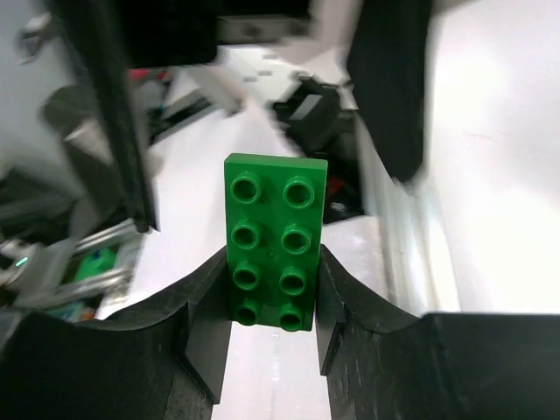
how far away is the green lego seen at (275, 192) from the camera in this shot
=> 10.7 centimetres
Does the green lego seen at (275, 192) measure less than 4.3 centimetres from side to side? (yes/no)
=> yes
